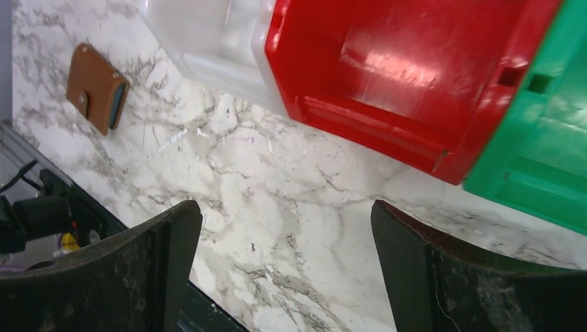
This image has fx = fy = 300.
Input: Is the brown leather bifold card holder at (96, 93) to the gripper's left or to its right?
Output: left
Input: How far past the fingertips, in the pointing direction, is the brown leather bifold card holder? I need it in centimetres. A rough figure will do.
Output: 23
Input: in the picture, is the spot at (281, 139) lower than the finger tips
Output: no
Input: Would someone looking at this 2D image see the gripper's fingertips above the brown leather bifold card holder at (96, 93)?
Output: no
